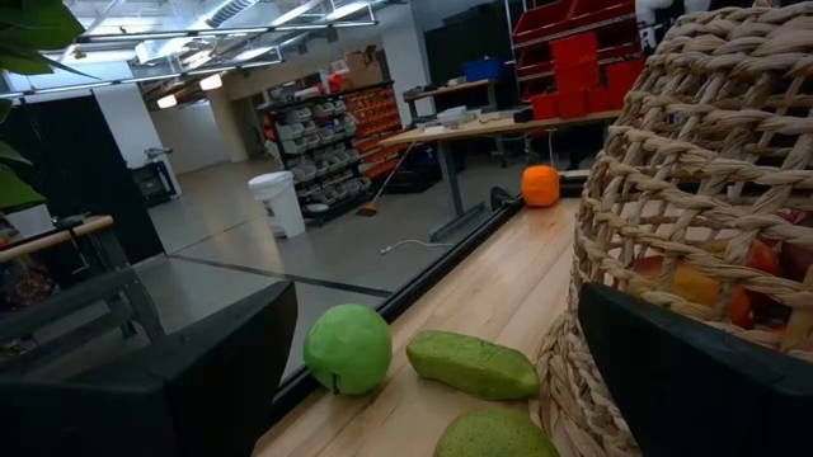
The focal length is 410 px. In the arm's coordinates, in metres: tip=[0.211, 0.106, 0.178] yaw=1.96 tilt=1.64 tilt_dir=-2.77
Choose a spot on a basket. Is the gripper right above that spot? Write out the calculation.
Basket: at (701, 175)
Spot straight below the gripper: below the image
Error right in the image: about 0.114 m
Error up in the image: about 0.069 m
Image right, in the arm's axes = (cos(yaw), sin(yaw)) = (cos(1.96), sin(1.96)) = (-0.379, 0.925)
Image up, in the arm's axes = (-sin(yaw), cos(yaw)) = (-0.925, -0.379)
Move = error right * image right + error up * image up = 0.114 * (-0.379, 0.925) + 0.069 * (-0.925, -0.379) = (-0.107, 0.079) m
Target = tip + move = (0.211, 0.106) + (-0.107, 0.079) = (0.104, 0.185) m
Length of the move = sqrt((-0.107)^2 + 0.079^2) = 0.133 m
Lined up (within 0.02 m)? 0.133 >= 0.02, so no
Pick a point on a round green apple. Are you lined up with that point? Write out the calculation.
Round green apple: at (348, 340)
Spot straight below the gripper: below the image
Error right in the image: about -0.090 m
Error up in the image: about 0.217 m
Image right, in the arm's axes = (cos(yaw), sin(yaw)) = (cos(1.96), sin(1.96)) = (-0.379, 0.925)
Image up, in the arm's axes = (-sin(yaw), cos(yaw)) = (-0.925, -0.379)
Move = error right * image right + error up * image up = -0.090 * (-0.379, 0.925) + 0.217 * (-0.925, -0.379) = (-0.167, -0.165) m
Target = tip + move = (0.211, 0.106) + (-0.167, -0.165) = (0.044, -0.059) m
Length of the move = sqrt((-0.167)^2 + (-0.165)^2) = 0.235 m
Lined up (within 0.02 m)? 0.235 >= 0.02, so no
